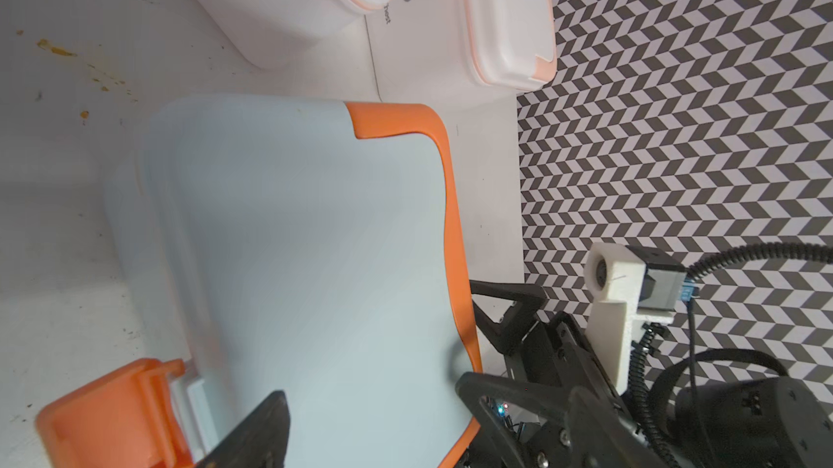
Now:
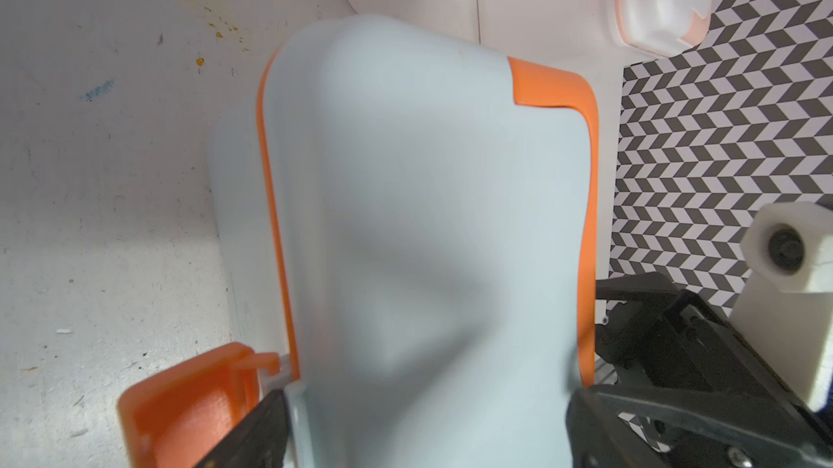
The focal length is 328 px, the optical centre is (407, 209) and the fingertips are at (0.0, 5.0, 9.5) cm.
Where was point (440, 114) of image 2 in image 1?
[283, 157]
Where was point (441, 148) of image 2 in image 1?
[287, 183]
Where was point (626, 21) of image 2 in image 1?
[482, 67]
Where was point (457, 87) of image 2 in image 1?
[296, 136]
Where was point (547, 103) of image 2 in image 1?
[391, 133]
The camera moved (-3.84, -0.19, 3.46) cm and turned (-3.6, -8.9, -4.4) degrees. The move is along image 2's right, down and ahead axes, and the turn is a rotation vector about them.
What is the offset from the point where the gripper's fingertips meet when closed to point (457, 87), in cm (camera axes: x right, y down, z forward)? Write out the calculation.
In image 1: (296, 136)
Lens distortion: small
With the camera's turn undone = (296, 136) rotated by (3.6, 8.9, 4.4) degrees = (355, 111)
Shift in x = 355 - 457 = -102 px
Pixels from centre = 355 - 407 = -52 px
Depth = (focal length * move right - pixels from centre * move ahead) / shift = (328 * (-3.84) - (-52) * 3.46) / (-102) = (-1259.52 - (-179.92)) / (-102) = -1079.6 / (-102) = 10.6 cm
Right of the camera ≈ 1.6 cm
Down from the camera ≈ -3.7 cm
Offset = (right, down, depth) - fingertips = (1.6, -3.7, 10.6) - (0.0, 5.0, 9.5) = (1.6, -8.7, 1.1) cm
Would the fingertips close on that exact spot? no
